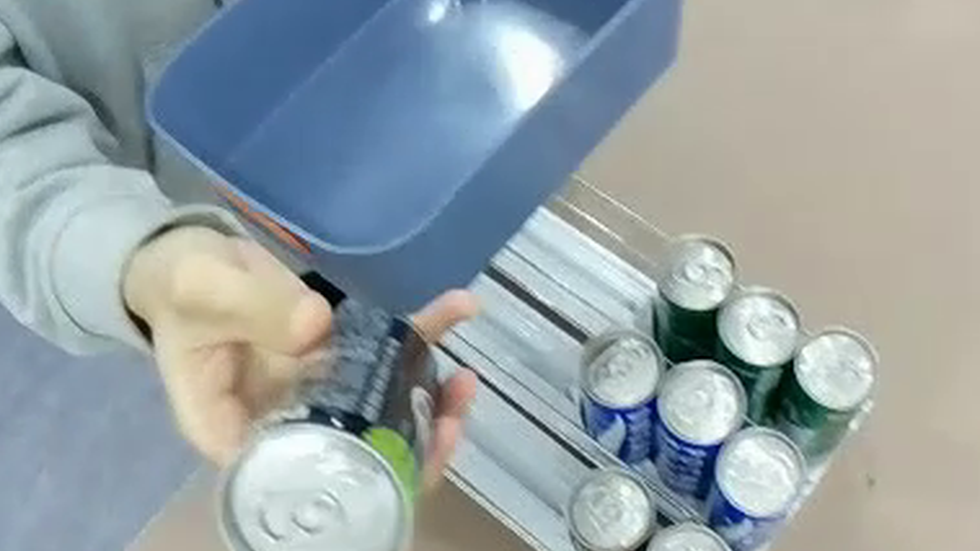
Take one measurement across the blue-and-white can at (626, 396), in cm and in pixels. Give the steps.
Actual size: about 4.5 cm
Edge pixels: (579, 390), (654, 400)
Size in pixels = sqrt((654 - 579)^2 + (400 - 390)^2) = 76 px
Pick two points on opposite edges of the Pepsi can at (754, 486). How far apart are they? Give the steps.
Actual size: about 5.1 cm
Edge pixels: (721, 454), (784, 516)
Size in pixels = sqrt((784 - 721)^2 + (516 - 454)^2) = 88 px
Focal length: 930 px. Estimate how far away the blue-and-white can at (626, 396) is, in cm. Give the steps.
Distance = focal length * actual size / size in pixels = 930 * 4.5 / 76 = 55.1 cm
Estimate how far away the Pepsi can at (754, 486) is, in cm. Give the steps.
Distance = focal length * actual size / size in pixels = 930 * 5.1 / 88 = 53.9 cm
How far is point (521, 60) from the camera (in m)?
0.544
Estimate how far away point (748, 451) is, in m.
0.517
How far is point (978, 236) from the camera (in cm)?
68.3
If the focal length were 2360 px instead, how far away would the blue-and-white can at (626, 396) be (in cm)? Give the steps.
Distance = focal length * actual size / size in pixels = 2360 * 4.5 / 76 = 139.7 cm
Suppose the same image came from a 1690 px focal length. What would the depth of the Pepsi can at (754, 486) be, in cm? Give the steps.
Distance = focal length * actual size / size in pixels = 1690 * 5.1 / 88 = 97.9 cm
